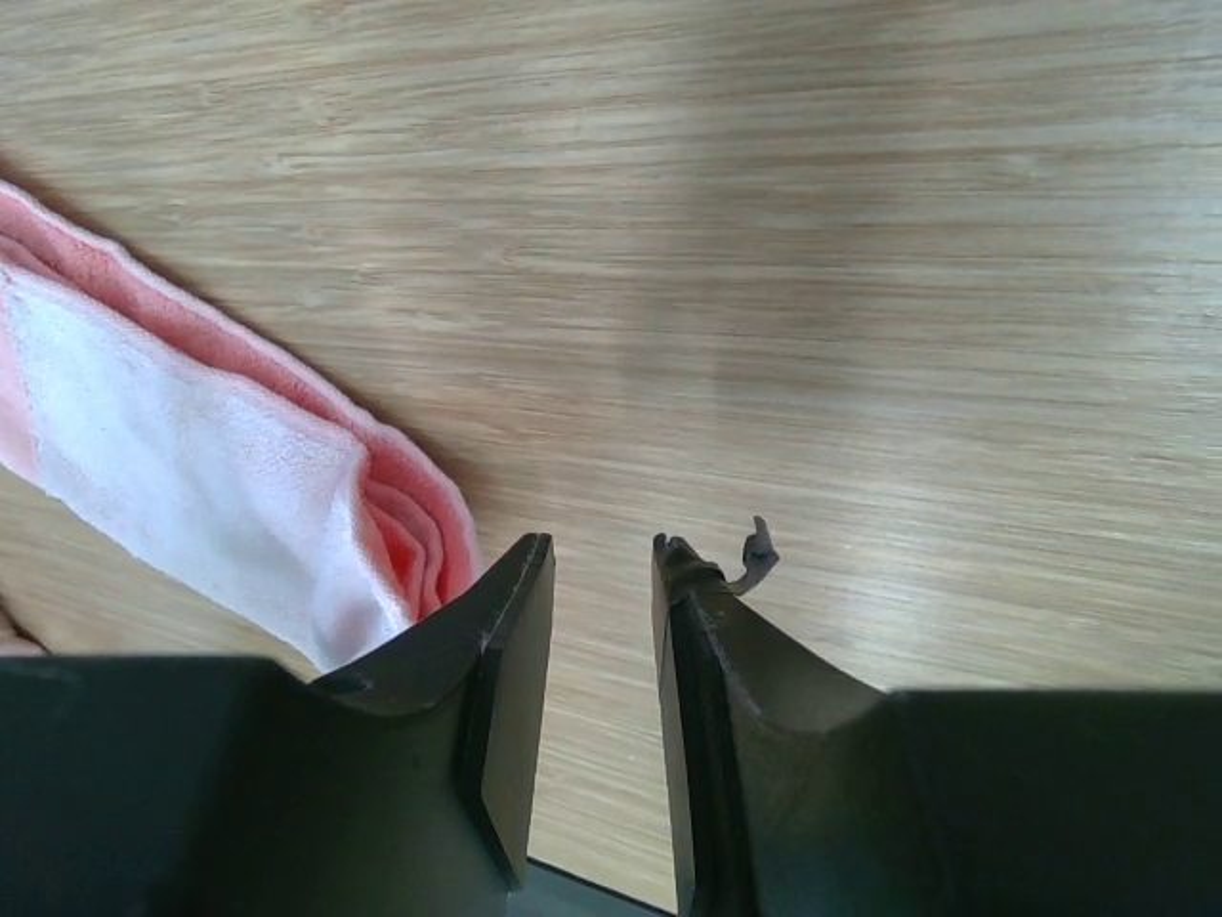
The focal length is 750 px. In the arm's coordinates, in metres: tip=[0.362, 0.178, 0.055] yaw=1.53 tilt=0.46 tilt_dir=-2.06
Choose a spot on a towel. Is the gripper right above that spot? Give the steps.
Towel: pixel (201, 447)
Spot straight below the gripper: (672, 434)
Error right in the image ≈ -0.151 m
Error up in the image ≈ -0.039 m
Image right, in the arm's axes = (cos(yaw), sin(yaw)) = (cos(1.53), sin(1.53)) = (0.041, 0.999)
Image up, in the arm's axes = (-sin(yaw), cos(yaw)) = (-0.999, 0.041)
Move = error right × image right + error up × image up = -0.151 × (0.041, 0.999) + (-0.039) × (-0.999, 0.041) = (0.033, -0.152) m
Goal = tip + move = (0.362, 0.178) + (0.033, -0.152) = (0.395, 0.026) m
Distance to move = √(0.033² + (-0.152)²) = 0.156 m
Lined up (within 0.02 m)? 0.156 ≥ 0.02, so no
